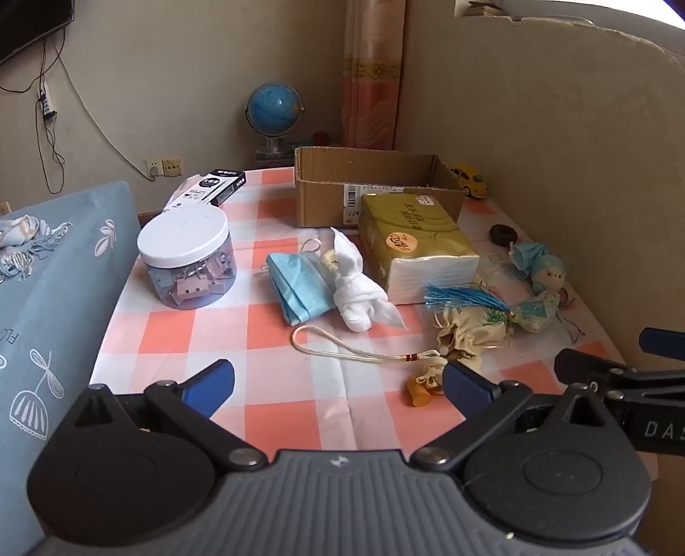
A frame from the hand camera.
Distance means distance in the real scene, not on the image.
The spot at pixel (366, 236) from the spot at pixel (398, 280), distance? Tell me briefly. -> That's roughly 8.7 centimetres.
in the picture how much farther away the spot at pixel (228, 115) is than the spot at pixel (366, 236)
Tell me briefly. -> Close to 78.2 centimetres.
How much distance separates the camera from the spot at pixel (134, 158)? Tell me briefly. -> The spot at pixel (134, 158) sits about 113.9 centimetres away.
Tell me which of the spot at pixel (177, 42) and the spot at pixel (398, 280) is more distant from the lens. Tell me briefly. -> The spot at pixel (177, 42) is farther.
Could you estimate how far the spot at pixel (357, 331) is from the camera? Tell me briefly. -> Around 28.3 centimetres.
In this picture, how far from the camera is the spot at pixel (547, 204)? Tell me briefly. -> Somewhere near 39.7 centimetres.
